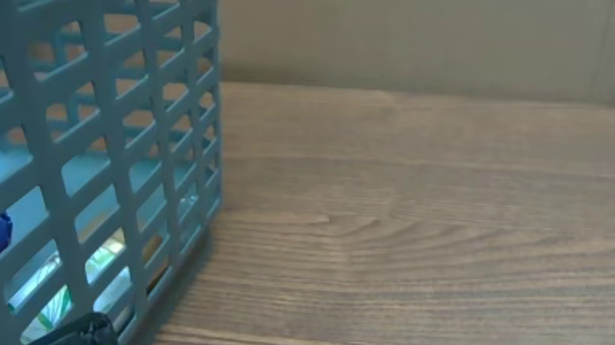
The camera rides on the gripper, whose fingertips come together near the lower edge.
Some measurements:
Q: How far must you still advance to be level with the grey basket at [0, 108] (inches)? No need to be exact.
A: Around 3 inches.
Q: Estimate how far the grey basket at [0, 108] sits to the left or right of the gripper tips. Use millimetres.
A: Left: 114 millimetres.
